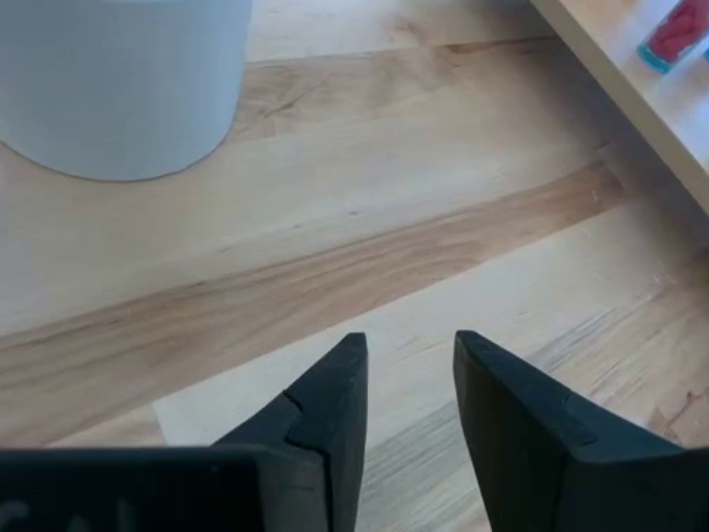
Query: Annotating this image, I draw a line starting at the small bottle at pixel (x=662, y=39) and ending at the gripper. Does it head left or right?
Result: Left
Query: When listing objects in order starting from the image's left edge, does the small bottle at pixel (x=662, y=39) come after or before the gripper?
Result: After
